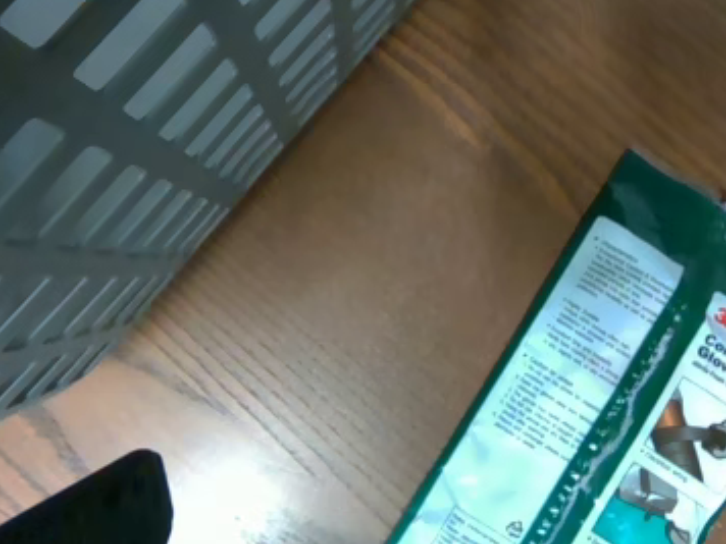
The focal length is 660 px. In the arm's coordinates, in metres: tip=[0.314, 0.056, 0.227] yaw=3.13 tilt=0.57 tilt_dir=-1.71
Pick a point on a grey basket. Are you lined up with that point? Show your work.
Grey basket: at (21, 176)
Going straight down, the gripper lands at: (409, 376)
Offset right in the picture: about -0.080 m
Offset up in the picture: about 0.052 m
Picture right, in the arm's axes = (cos(yaw), sin(yaw)) = (cos(3.13), sin(3.13)) = (-1.000, 0.012)
Picture up, in the arm's axes = (-sin(yaw), cos(yaw)) = (-0.012, -1.000)
Move = offset right * picture right + offset up * picture up = -0.080 * (-1.000, 0.012) + 0.052 * (-0.012, -1.000) = (0.079, -0.053) m
New position = tip + move = (0.314, 0.056) + (0.079, -0.053) = (0.393, 0.003) m
Distance to move = sqrt(0.079^2 + (-0.053)^2) = 0.095 m
Lined up (within 0.02 m)? 0.095 >= 0.02, so no
